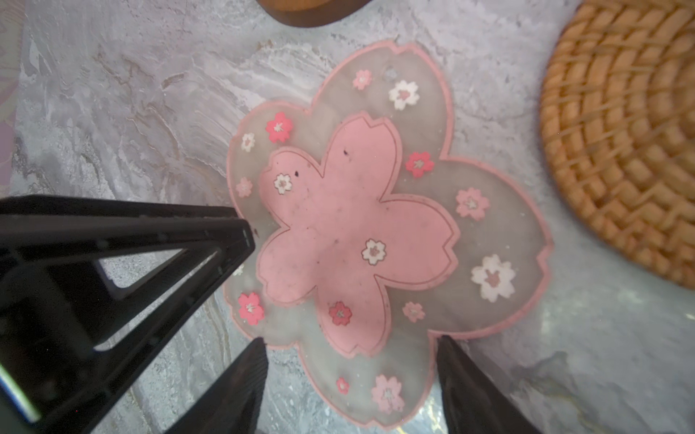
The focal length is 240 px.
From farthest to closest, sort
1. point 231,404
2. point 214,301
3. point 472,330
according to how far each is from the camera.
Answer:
point 214,301
point 472,330
point 231,404

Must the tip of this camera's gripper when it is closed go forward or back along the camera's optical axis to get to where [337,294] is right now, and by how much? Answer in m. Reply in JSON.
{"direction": "forward", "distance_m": 0.019}

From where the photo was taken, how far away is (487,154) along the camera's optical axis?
0.091 meters

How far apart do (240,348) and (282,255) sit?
2.41 inches

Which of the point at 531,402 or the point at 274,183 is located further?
the point at 274,183

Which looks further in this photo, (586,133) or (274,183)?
(274,183)

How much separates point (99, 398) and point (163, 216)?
6.7 cm

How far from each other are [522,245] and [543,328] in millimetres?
27

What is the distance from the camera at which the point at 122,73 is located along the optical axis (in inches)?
7.39

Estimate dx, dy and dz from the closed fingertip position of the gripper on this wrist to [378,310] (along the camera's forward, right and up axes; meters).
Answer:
(0.012, 0.013, 0.011)

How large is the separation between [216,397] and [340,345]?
0.191 ft

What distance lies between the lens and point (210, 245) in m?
0.098

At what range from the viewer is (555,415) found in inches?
3.25

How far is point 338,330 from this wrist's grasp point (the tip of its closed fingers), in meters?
0.020

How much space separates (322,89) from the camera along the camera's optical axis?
0.388ft

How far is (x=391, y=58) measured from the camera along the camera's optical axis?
0.105m

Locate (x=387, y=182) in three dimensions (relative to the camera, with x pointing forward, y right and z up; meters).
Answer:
(0.105, 0.017, 0.012)

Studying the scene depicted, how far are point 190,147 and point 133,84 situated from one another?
83 mm

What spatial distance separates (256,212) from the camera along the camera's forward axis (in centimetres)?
13.2

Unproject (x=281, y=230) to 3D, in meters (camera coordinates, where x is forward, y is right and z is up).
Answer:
(0.126, -0.034, -0.008)

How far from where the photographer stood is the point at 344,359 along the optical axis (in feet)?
0.374

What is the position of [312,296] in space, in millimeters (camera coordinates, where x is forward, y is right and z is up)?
(119, -17, -38)

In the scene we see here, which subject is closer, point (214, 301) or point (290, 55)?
point (290, 55)

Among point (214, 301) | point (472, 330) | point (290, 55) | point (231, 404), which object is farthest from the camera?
point (214, 301)

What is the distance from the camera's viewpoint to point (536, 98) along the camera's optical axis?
0.085m

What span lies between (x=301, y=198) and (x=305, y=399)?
95mm

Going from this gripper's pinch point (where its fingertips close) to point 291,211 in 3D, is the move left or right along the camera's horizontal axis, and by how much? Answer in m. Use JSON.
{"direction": "left", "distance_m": 0.029}
